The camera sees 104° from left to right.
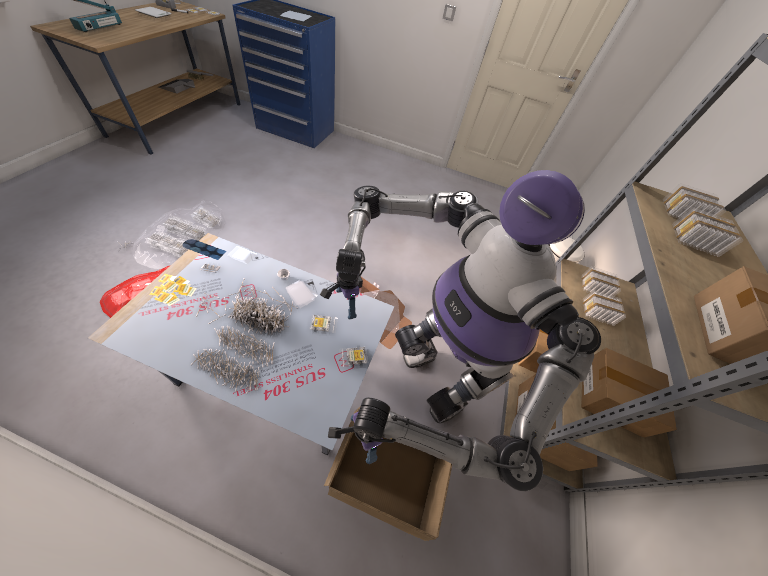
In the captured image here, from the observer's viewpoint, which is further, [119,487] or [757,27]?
[757,27]

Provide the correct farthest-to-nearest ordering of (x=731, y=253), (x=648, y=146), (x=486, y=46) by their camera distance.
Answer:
(x=486, y=46) > (x=648, y=146) > (x=731, y=253)

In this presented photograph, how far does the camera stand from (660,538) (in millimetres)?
1055

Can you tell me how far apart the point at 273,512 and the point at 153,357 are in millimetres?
844

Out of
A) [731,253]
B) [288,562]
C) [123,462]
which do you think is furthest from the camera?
[123,462]

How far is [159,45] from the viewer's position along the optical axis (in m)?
2.879

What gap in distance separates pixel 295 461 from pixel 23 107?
10.396 feet

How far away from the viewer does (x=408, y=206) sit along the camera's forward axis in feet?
3.347

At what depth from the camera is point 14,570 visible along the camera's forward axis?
1.655ft

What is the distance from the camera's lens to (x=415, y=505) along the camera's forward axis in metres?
1.163

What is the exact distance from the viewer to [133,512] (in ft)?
3.641

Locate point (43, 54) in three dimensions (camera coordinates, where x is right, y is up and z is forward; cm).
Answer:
(-248.0, 170.1, 218.3)

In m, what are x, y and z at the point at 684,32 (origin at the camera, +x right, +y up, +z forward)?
(1.985, 1.688, 1.979)

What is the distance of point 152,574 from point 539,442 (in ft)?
3.144

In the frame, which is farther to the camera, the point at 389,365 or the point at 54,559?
the point at 389,365

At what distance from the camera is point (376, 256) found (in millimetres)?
2312

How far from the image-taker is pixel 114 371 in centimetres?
156.4

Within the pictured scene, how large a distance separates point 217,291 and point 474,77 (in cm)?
264.9

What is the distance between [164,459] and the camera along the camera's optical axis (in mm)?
1374

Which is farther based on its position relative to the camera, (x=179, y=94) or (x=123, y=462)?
(x=179, y=94)

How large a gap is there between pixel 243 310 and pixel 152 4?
3355 mm

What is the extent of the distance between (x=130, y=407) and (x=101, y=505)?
1.842 feet

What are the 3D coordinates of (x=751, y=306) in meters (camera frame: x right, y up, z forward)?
(0.894, -0.045, 0.729)
